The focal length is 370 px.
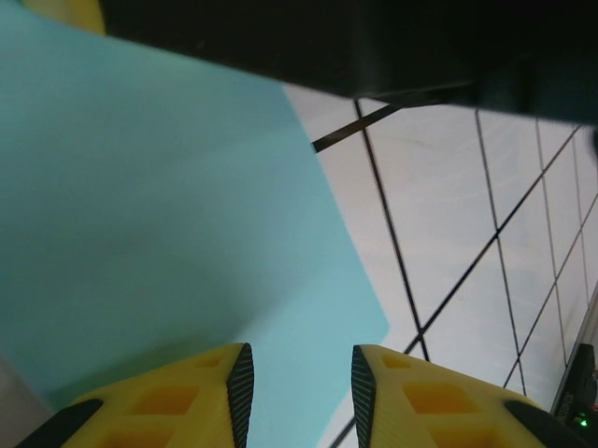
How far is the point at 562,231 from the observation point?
32.8 cm

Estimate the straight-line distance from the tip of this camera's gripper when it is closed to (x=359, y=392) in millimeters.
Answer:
16

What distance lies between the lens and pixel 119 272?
8.4 cm

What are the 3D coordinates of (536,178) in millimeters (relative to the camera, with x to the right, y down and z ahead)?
(182, -36, 279)

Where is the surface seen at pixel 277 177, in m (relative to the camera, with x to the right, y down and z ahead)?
(-0.006, -0.015, 0.113)

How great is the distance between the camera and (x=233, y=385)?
0.073 m

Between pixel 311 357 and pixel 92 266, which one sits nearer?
pixel 92 266

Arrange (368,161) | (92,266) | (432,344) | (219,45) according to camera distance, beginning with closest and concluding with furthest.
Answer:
(219,45), (92,266), (368,161), (432,344)

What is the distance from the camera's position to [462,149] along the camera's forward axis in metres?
0.194

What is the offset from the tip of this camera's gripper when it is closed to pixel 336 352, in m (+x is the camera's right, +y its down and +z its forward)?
(0.013, 0.011, 0.040)

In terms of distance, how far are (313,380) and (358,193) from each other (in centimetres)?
6.9

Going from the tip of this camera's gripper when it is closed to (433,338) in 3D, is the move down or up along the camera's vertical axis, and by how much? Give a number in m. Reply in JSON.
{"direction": "down", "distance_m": 0.020}

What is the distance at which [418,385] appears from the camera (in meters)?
0.069

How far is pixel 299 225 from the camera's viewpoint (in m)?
0.120

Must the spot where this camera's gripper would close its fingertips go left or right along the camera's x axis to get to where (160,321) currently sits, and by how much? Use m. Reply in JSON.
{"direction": "left", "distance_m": 0.035}

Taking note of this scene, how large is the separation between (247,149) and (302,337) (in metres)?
0.063

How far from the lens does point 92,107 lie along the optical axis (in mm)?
79

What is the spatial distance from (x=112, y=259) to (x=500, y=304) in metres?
0.234

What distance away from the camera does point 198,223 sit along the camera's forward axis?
0.316 ft

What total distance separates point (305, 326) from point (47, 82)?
95mm

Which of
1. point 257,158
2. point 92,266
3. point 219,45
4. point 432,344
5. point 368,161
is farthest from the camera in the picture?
point 432,344

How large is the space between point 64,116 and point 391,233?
0.120 metres

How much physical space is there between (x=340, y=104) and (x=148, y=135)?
7.1cm

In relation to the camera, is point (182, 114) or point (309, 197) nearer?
point (182, 114)

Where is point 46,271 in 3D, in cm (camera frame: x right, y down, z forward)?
(-5.1, 0.9, 7.4)

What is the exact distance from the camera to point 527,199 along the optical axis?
26.6 cm

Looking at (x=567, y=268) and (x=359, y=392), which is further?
(x=567, y=268)
